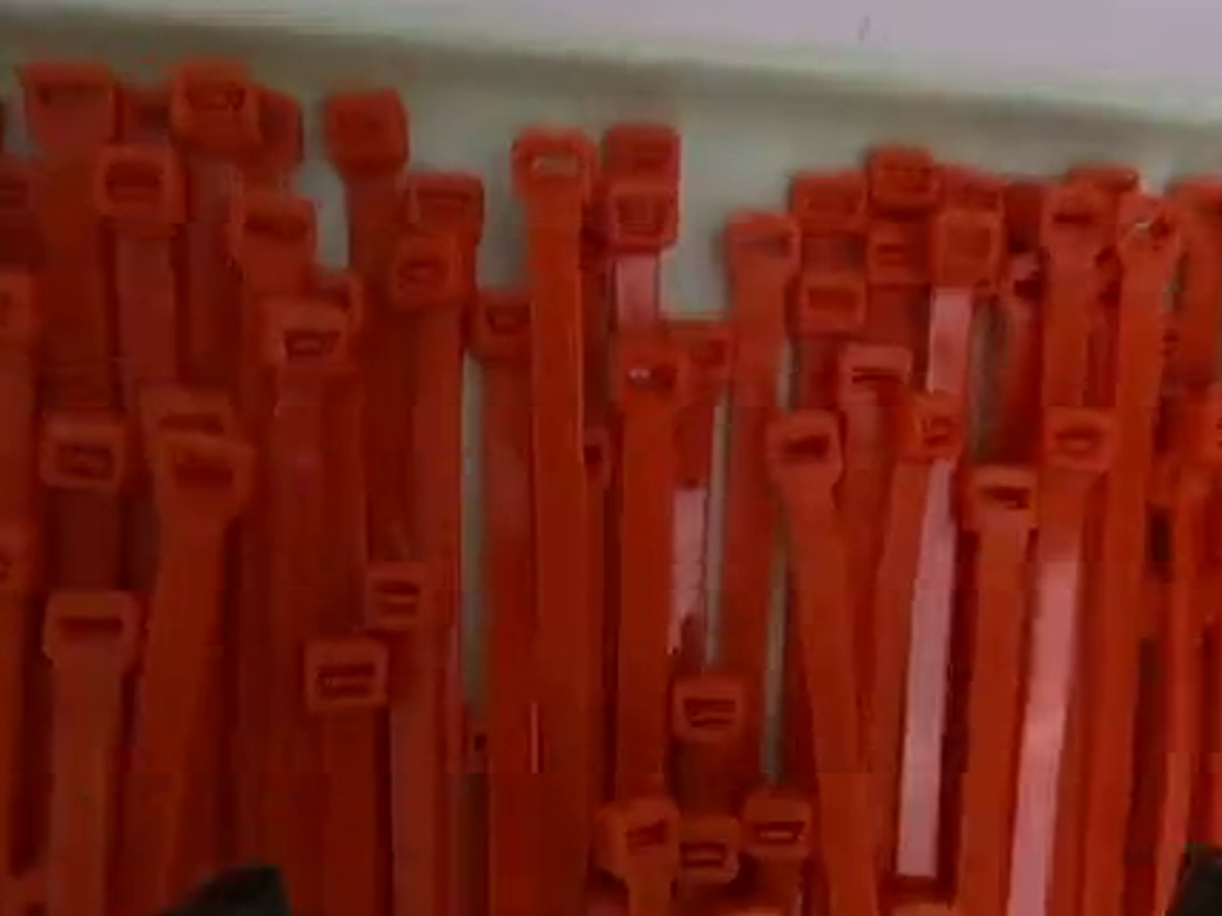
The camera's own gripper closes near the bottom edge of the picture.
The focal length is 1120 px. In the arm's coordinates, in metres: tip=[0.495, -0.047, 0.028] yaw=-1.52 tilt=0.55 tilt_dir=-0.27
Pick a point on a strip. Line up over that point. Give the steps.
Strip: pixel (802, 439)
Going straight down, the gripper lands at: (669, 819)
Gap right in the picture ≈ 0.017 m
Gap up in the picture ≈ 0.046 m
Picture right, in the arm's axes = (cos(yaw), sin(yaw)) = (cos(-1.52), sin(-1.52)) = (0.051, -0.999)
Picture up, in the arm's axes = (-sin(yaw), cos(yaw)) = (0.999, 0.051)
Move = gap right × picture right + gap up × picture up = 0.017 × (0.051, -0.999) + 0.046 × (0.999, 0.051) = (0.047, -0.015) m
Target = tip + move = (0.495, -0.047) + (0.047, -0.015) = (0.542, -0.062) m
Length of the move = √(0.047² + (-0.015)²) = 0.049 m
Lined up before moving (within 0.02 m)? 0.049 ≥ 0.02, so no
